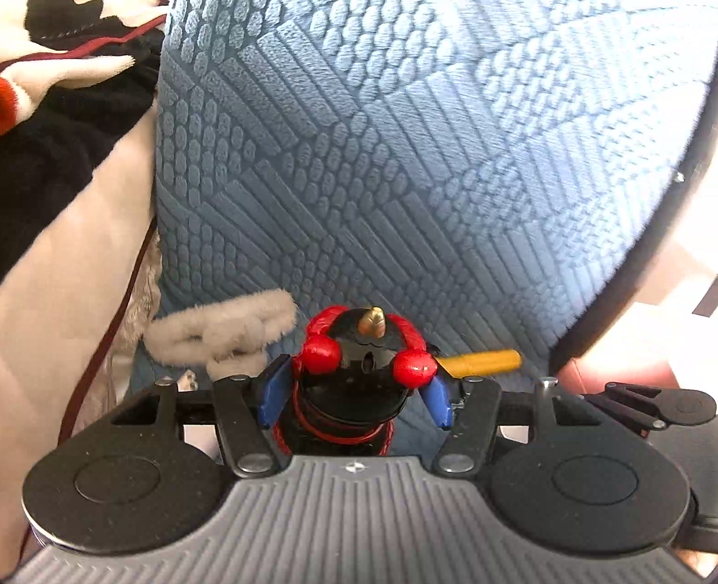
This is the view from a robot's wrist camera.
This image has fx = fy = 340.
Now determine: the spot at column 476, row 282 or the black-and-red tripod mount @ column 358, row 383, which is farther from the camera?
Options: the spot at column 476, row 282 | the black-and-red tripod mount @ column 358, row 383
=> the spot at column 476, row 282
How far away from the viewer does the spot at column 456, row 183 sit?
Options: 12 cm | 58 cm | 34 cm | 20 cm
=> 20 cm
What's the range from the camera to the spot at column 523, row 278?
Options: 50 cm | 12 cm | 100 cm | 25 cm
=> 25 cm
